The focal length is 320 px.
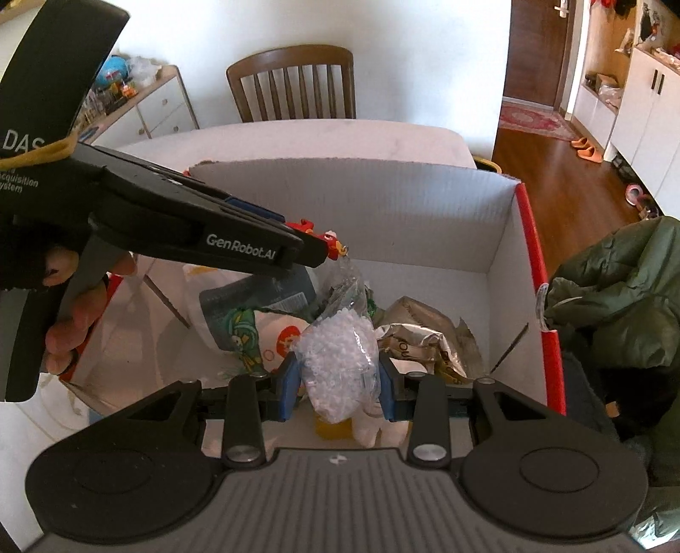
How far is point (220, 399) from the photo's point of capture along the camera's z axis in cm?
8.3

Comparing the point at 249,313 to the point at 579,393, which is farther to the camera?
the point at 579,393

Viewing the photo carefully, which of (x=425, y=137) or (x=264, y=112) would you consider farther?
(x=264, y=112)

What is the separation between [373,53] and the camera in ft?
2.94

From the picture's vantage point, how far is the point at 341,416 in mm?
123

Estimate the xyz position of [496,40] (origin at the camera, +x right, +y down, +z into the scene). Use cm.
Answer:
(54.5, -83.1, 74.1)

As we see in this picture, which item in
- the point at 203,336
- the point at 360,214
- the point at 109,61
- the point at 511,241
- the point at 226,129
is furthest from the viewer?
the point at 109,61

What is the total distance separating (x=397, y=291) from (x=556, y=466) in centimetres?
23.3

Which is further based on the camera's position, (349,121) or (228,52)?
(228,52)

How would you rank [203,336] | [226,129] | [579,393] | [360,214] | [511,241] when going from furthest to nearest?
[226,129] > [579,393] > [360,214] > [203,336] > [511,241]

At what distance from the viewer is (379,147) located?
16.45 inches

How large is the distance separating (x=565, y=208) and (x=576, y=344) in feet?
4.37

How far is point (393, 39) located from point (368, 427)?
1149 mm

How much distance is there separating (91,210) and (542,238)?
1589mm

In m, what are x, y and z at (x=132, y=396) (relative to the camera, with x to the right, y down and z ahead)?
(-0.160, 0.088, 0.201)

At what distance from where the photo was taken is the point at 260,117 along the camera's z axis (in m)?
1.06

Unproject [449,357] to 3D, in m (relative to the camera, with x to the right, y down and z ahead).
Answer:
(0.067, 0.043, 0.176)

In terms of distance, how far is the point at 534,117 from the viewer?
1.93m

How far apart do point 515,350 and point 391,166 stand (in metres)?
0.15

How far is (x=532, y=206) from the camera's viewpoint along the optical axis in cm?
138.3

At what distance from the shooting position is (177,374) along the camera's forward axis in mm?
248

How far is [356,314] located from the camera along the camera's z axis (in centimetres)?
13.8

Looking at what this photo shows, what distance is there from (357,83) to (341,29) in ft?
0.75
